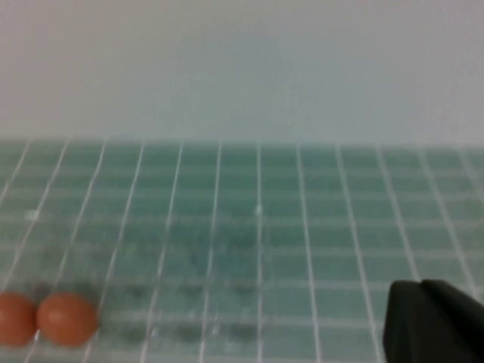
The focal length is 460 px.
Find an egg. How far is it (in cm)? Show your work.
Position in the image: (68, 321)
Edge pixels: (67, 293), (67, 345)
Span in pixels = 345 - 293 = 52 px
Actual span: about 4.1 cm
Depth = focal length * actual span / span in pixels = 460 * 4.1 / 52 = 36.3 cm
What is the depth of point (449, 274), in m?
0.442
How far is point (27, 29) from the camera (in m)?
0.485
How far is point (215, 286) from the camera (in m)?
0.438
